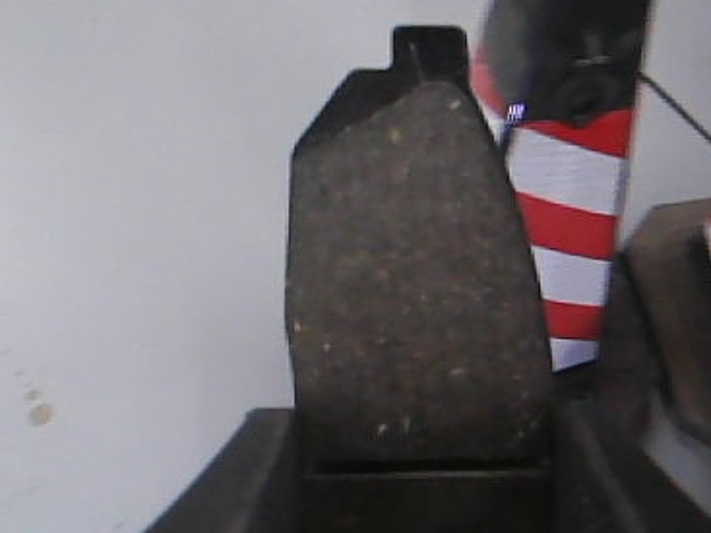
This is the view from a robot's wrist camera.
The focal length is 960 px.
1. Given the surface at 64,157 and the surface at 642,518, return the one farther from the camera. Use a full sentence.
Of the surface at 64,157 and the surface at 642,518, the camera is farther from the surface at 64,157.
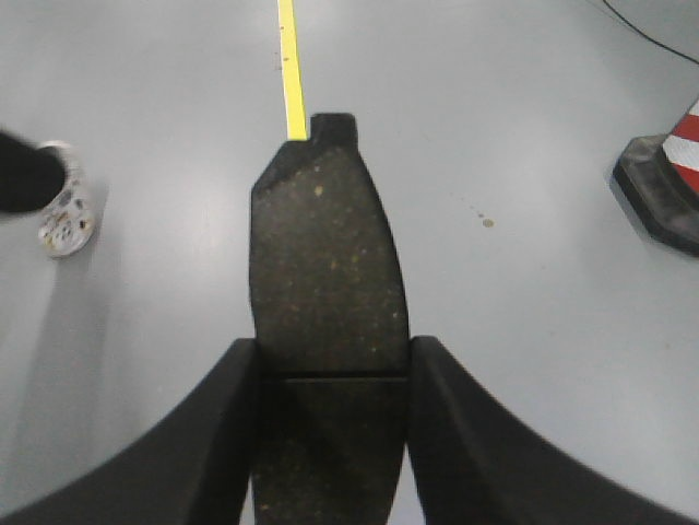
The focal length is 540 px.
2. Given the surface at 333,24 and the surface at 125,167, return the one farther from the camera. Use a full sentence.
Of the surface at 333,24 and the surface at 125,167, the camera is farther from the surface at 333,24.
